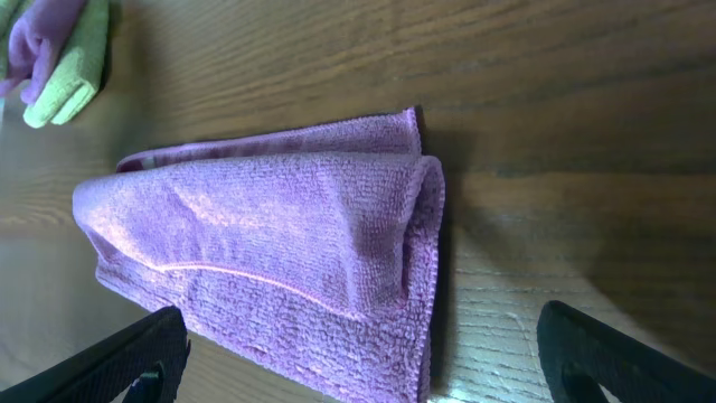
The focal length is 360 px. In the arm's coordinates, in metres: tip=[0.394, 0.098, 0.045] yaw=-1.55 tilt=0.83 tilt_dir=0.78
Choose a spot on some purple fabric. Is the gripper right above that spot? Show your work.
Purple fabric: pixel (40, 31)
Going straight down, the gripper lands at: (431, 310)
Error right in the picture: about -0.360 m
Error up in the picture: about 0.220 m
Picture right, in the arm's axes = (cos(yaw), sin(yaw)) = (cos(-1.55), sin(-1.55)) = (0.021, -1.000)
Picture up, in the arm's axes = (-sin(yaw), cos(yaw)) = (1.000, 0.021)
Move = error right * picture right + error up * picture up = -0.360 * (0.021, -1.000) + 0.220 * (1.000, 0.021) = (0.212, 0.365) m
New position = tip + move = (0.394, 0.098) + (0.212, 0.365) = (0.606, 0.463) m
Distance to move = sqrt(0.212^2 + 0.365^2) = 0.422 m
Lined up (within 0.02 m)? 0.422 >= 0.02, so no
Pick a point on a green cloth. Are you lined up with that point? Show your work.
Green cloth: pixel (71, 90)
Going straight down, the gripper lands at: (431, 310)
Error right in the picture: about -0.395 m
Error up in the picture: about 0.186 m
Picture right, in the arm's axes = (cos(yaw), sin(yaw)) = (cos(-1.55), sin(-1.55)) = (0.021, -1.000)
Picture up, in the arm's axes = (-sin(yaw), cos(yaw)) = (1.000, 0.021)
Move = error right * picture right + error up * picture up = -0.395 * (0.021, -1.000) + 0.186 * (1.000, 0.021) = (0.178, 0.399) m
New position = tip + move = (0.394, 0.098) + (0.178, 0.399) = (0.572, 0.497) m
Distance to move = sqrt(0.178^2 + 0.399^2) = 0.437 m
Lined up (within 0.02 m)? 0.437 >= 0.02, so no
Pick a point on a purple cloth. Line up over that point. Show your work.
Purple cloth: pixel (266, 231)
Going straight down, the gripper lands at: (431, 310)
Error right in the picture: about -0.076 m
Error up in the picture: about 0.031 m
Picture right, in the arm's axes = (cos(yaw), sin(yaw)) = (cos(-1.55), sin(-1.55)) = (0.021, -1.000)
Picture up, in the arm's axes = (-sin(yaw), cos(yaw)) = (1.000, 0.021)
Move = error right * picture right + error up * picture up = -0.076 * (0.021, -1.000) + 0.031 * (1.000, 0.021) = (0.029, 0.077) m
New position = tip + move = (0.394, 0.098) + (0.029, 0.077) = (0.423, 0.175) m
Distance to move = sqrt(0.029^2 + 0.077^2) = 0.082 m
Lined up to begin with (within 0.02 m)? 0.082 >= 0.02, so no
